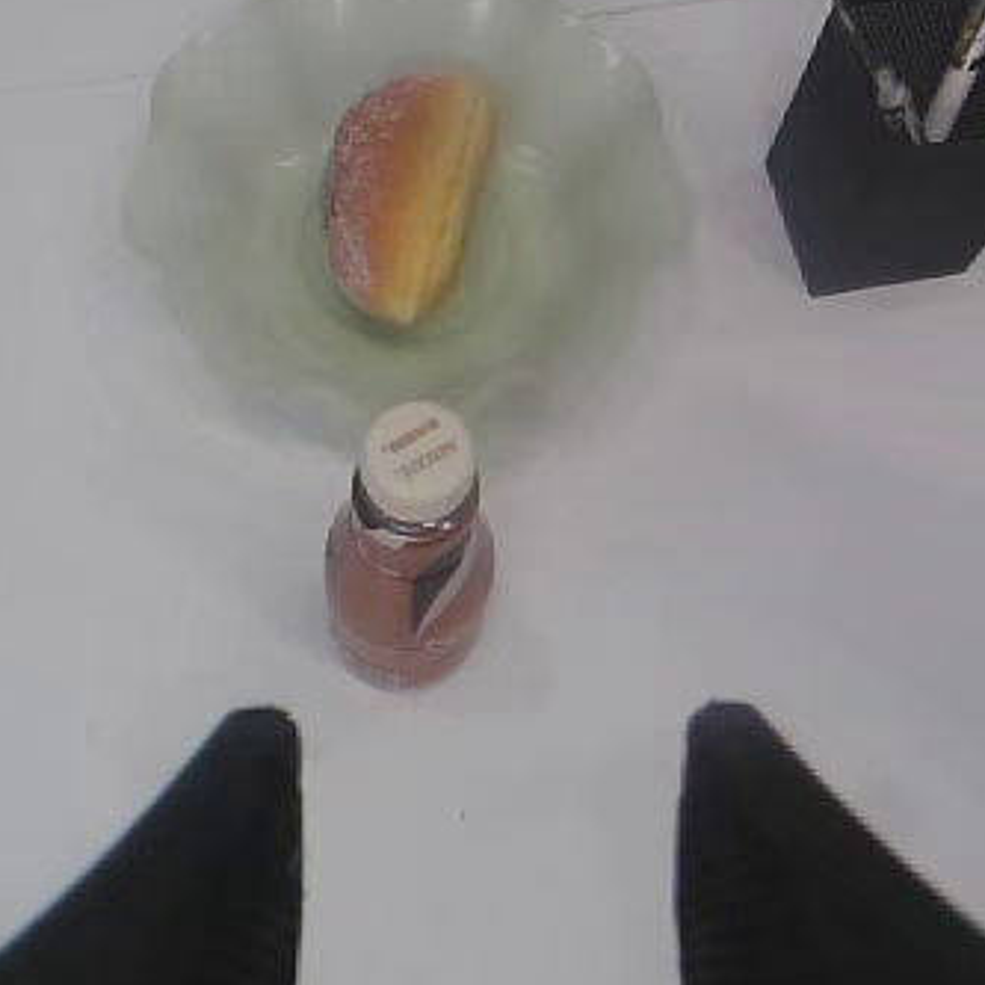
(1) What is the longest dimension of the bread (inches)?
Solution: around 4.0 inches
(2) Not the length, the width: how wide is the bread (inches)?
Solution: around 2.3 inches
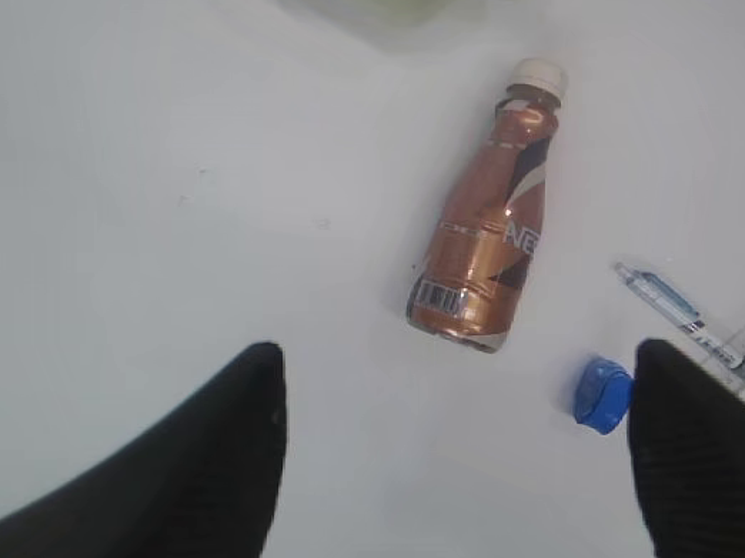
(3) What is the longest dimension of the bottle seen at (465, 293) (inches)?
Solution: around 6.4 inches
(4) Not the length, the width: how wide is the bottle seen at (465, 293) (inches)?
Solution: around 2.0 inches
